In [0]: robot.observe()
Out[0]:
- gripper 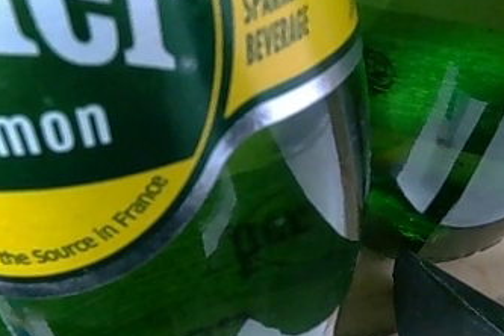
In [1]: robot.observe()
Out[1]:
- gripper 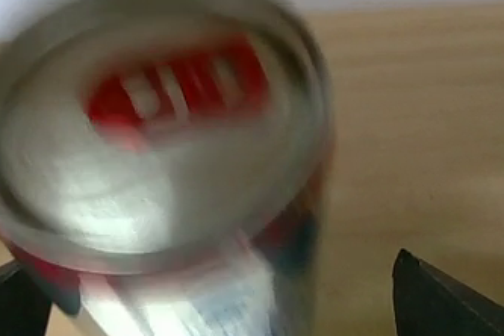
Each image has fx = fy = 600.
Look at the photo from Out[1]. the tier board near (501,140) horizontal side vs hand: Right
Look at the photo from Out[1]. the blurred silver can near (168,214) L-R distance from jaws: 0.3 cm left
